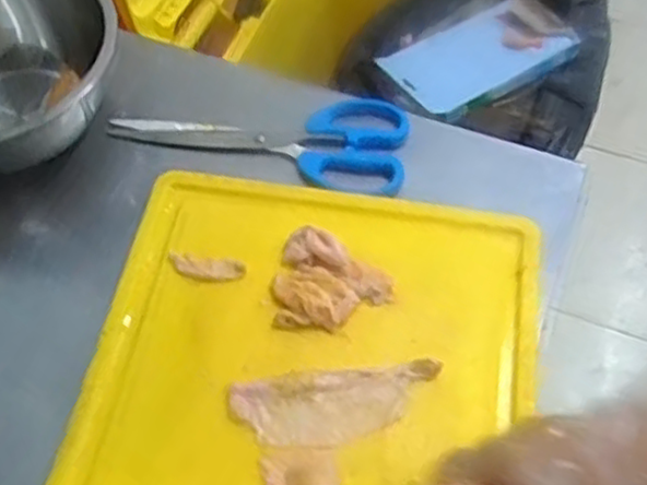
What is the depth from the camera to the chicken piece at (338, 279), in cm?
45.1
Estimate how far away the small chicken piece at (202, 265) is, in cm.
46.7
